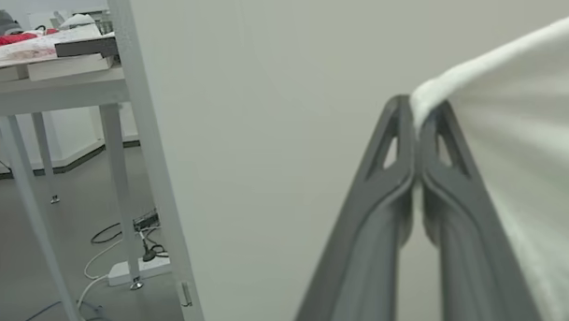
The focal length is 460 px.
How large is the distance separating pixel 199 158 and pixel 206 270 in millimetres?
167

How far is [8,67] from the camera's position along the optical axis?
29.01 inches

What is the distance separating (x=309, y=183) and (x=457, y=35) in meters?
0.27

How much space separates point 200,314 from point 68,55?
0.41 metres

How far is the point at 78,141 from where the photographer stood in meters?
3.23

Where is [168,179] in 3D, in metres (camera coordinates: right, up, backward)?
(-0.148, -0.021, -0.670)

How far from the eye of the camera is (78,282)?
183.4 cm

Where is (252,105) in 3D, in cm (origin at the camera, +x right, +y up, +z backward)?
(-3.9, 7.1, -60.2)

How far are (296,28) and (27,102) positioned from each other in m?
0.52

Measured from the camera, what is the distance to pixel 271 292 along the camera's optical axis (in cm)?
70.0

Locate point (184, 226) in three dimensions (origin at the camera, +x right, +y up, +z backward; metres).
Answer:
(-0.129, -0.084, -0.691)

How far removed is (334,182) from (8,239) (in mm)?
2110

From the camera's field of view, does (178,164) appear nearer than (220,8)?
No

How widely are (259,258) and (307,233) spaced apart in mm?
79

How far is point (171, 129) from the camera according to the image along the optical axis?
64.1cm

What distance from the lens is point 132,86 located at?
0.63 meters

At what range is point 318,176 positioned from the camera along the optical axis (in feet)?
2.02

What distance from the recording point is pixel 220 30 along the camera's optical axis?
574 mm

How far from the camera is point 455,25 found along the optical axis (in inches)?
19.78
